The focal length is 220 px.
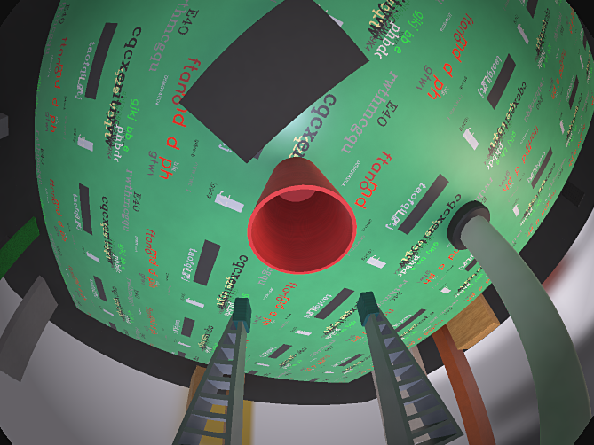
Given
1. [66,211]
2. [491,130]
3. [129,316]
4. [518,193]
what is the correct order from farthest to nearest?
1. [129,316]
2. [518,193]
3. [66,211]
4. [491,130]

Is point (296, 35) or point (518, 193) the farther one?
point (518, 193)

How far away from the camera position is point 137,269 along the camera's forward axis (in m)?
0.323

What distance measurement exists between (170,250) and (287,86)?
0.281m

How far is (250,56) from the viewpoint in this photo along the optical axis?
15.2 centimetres

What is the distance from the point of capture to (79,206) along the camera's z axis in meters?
0.243

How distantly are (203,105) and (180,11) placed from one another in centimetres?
12.5

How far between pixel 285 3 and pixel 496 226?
0.488 metres

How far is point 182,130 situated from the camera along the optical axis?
0.686 feet

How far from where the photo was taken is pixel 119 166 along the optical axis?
22.0cm

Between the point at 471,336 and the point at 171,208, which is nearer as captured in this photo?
the point at 171,208

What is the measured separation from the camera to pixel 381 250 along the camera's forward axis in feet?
1.051

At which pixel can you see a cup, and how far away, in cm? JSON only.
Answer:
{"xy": [300, 220], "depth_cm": 23.6}

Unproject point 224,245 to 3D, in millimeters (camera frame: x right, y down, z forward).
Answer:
(-103, 33, 300)

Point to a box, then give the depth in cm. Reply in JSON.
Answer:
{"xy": [273, 74], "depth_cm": 16.3}

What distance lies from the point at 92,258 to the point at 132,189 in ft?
0.756

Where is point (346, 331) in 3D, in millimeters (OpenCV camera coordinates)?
(115, 248, 454)

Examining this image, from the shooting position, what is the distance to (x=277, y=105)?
0.180 metres

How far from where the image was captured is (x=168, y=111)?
194mm
